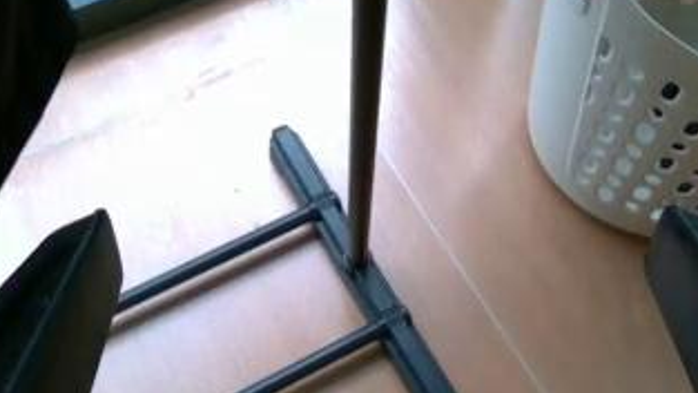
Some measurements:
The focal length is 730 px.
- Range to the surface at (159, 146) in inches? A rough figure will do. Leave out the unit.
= 37
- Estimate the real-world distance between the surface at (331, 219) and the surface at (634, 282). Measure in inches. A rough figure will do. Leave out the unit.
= 14
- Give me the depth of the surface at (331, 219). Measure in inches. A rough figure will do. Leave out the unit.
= 34
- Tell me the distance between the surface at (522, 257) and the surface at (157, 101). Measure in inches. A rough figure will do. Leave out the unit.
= 20
